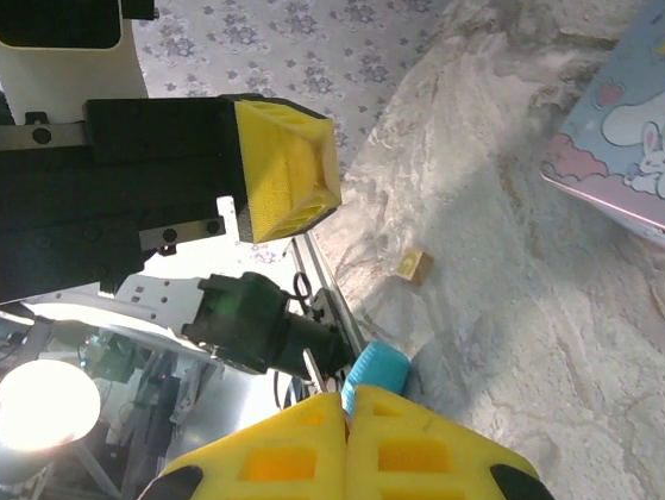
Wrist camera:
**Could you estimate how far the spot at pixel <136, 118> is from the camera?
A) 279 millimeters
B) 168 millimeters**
B)

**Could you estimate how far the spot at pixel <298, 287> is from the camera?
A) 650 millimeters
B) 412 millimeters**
A)

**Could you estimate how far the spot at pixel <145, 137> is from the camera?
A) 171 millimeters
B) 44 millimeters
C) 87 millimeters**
A)

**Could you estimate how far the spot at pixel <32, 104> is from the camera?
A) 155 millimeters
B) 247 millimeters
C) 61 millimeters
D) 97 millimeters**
A)

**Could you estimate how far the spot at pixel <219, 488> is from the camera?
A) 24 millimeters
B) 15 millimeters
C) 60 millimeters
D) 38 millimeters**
C)

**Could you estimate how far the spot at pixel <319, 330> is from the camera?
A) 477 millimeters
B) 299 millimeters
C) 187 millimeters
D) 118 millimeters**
A)

